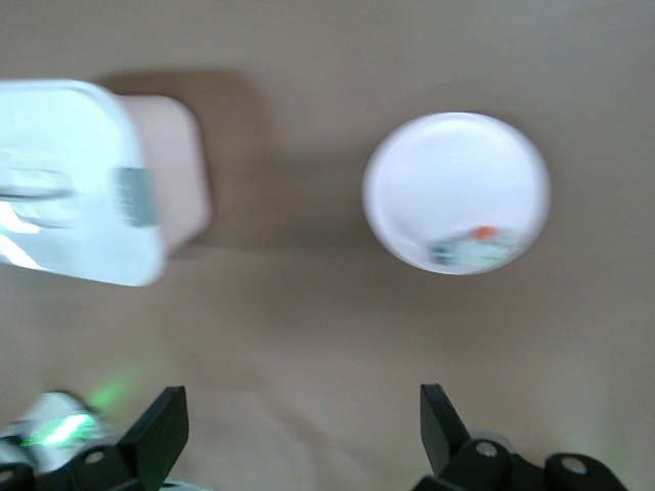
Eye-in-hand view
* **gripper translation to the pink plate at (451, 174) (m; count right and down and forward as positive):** (+0.15, -0.11, +0.29)
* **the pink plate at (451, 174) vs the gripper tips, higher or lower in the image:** higher
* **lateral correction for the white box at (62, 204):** left
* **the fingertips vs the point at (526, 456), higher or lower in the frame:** higher
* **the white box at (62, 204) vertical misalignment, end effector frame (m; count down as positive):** -0.08
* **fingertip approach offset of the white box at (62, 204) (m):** 0.31
